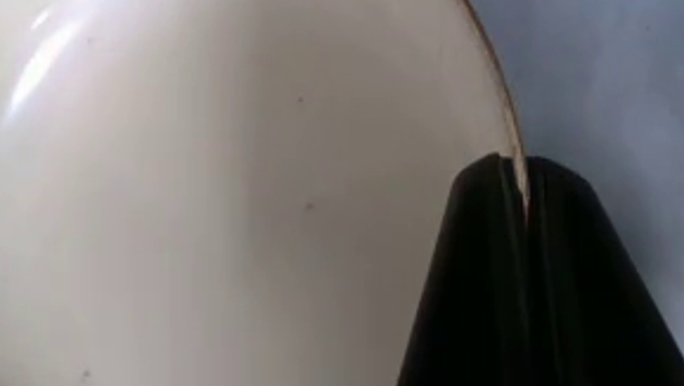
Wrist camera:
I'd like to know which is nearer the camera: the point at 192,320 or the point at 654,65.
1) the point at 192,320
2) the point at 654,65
1
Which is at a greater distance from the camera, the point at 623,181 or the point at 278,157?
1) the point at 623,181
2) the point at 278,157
1
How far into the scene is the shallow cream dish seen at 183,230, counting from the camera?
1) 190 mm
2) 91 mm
1
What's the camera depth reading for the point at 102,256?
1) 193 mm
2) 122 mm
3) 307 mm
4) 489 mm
1
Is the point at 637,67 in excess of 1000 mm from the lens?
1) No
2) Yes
1
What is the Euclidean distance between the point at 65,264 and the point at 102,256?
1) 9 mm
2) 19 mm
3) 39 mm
1
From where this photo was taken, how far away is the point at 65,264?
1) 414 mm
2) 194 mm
2
